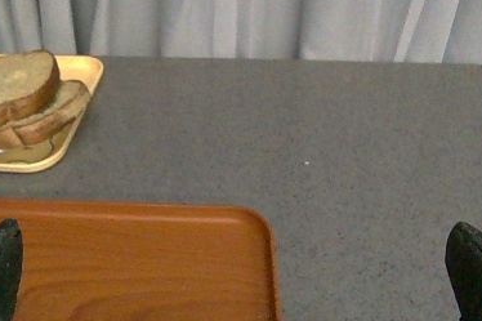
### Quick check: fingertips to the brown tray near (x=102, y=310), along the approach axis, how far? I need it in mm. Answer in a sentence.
Along the tool axis, the brown tray near (x=102, y=310) sits beyond the tool tip by 172 millimeters.

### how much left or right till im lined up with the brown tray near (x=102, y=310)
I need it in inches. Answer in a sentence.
Laterally, the brown tray near (x=102, y=310) lies away from the gripper tips by 2.9 inches left.

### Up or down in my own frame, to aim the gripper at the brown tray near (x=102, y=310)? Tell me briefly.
You'd move down.

